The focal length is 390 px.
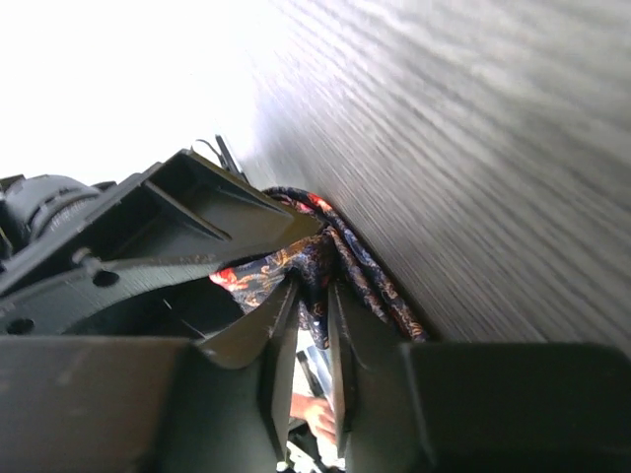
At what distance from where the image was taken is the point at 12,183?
0.821ft

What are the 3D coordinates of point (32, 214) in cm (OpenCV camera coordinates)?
(-15.3, -1.2, 20.5)

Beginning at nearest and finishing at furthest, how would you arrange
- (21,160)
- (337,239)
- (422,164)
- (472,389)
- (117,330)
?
(472,389) → (422,164) → (337,239) → (117,330) → (21,160)

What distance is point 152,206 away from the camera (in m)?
0.169

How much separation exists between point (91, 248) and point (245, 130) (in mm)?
167

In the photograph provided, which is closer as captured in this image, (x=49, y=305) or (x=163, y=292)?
(x=49, y=305)

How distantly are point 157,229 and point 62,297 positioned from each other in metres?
0.043

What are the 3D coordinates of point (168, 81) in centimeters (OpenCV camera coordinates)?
(-28.8, -30.0, 74.3)

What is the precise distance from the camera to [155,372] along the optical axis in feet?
0.117

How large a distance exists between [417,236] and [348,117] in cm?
3.4

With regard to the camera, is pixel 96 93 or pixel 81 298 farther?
pixel 96 93

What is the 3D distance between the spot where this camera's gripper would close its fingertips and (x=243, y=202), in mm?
44

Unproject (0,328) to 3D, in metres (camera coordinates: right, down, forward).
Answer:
(-0.110, 0.032, 0.133)

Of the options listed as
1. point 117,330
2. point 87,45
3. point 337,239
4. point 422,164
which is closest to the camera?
point 422,164

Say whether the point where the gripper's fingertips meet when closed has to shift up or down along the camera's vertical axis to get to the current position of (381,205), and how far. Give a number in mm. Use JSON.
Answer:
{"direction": "up", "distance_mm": 26}

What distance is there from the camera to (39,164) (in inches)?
29.35

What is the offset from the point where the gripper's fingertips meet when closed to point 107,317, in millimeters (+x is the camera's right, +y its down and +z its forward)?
(-92, 19, 24)

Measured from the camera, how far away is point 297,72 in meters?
0.117

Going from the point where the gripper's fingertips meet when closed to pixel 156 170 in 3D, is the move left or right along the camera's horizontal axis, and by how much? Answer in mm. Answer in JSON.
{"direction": "left", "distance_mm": 67}

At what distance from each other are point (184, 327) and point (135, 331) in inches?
1.04

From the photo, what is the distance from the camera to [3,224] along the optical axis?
22.2 cm

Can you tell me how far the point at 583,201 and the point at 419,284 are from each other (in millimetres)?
56

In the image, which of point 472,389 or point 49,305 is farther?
point 49,305

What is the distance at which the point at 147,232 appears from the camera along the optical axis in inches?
6.52

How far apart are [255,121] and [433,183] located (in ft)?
0.587

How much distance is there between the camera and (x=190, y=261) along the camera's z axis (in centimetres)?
14.1

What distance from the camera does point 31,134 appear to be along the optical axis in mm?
703
